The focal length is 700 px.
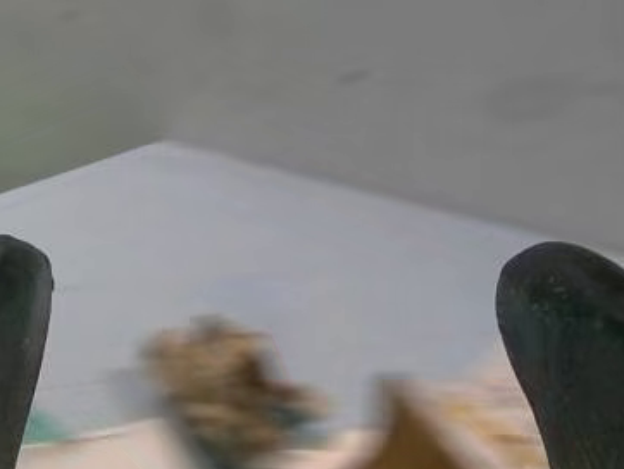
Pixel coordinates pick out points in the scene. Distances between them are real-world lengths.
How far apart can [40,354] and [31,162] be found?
87.6cm

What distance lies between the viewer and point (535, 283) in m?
0.097

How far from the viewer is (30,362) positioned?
0.090m

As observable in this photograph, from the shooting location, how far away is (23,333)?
0.276 ft

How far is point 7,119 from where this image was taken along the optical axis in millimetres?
889

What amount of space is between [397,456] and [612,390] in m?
0.213

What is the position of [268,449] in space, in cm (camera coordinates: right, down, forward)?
(-2.0, 9.4, 30.6)

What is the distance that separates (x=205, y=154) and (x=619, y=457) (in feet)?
2.597

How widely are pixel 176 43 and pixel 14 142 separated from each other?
26.5 centimetres

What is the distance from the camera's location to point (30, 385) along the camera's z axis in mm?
91

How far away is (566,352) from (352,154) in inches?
30.57

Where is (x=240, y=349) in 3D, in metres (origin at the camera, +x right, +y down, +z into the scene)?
(-0.032, 0.051, 0.312)

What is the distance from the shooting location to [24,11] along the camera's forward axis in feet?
2.763

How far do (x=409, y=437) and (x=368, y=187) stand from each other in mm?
604

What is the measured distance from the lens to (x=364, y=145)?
2.804ft

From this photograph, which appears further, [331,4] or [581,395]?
[331,4]

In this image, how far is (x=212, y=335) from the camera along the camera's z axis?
0.321 m

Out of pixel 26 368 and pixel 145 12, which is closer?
pixel 26 368

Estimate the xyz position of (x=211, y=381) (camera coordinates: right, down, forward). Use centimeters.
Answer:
(-4.5, 6.5, 30.5)

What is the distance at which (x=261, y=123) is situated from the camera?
0.850 m

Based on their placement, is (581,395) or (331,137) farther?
(331,137)
